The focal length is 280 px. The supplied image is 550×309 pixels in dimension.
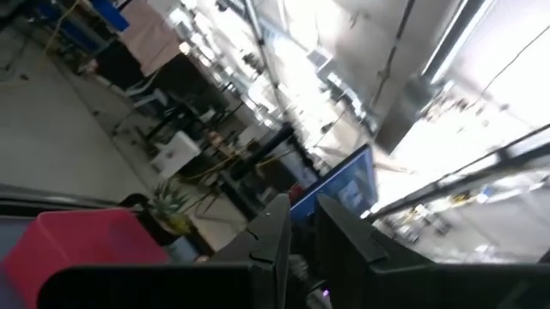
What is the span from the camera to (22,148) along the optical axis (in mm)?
2047

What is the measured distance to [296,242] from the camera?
1.869ft

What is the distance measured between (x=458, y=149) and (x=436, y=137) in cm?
23.2

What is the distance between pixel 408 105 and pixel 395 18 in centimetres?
79.2

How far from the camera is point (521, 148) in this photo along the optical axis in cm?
224.1

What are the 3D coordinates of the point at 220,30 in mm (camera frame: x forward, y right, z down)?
(5111, -1050, -2341)

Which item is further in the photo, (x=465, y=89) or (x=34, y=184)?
(x=465, y=89)

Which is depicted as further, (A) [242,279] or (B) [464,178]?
(B) [464,178]

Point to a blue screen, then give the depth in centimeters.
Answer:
(339, 185), 117.8 centimeters

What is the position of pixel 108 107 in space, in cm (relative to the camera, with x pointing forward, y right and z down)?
(445.4, -272.0, -79.9)

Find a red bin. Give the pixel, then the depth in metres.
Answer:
(82, 240), 0.358 metres

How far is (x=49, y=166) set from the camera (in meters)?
2.131

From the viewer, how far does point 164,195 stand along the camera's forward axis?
1.974 feet

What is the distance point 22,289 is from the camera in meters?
0.299

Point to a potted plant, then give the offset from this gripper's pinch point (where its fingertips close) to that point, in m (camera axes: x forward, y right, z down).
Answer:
(168, 210), offset (0.474, -0.238, 0.094)

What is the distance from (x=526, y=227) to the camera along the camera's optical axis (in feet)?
9.233

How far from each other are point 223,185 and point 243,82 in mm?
4138

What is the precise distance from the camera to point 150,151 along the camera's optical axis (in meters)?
4.491

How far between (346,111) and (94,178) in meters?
3.060

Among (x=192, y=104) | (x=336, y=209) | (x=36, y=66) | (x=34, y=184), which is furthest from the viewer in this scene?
(x=192, y=104)
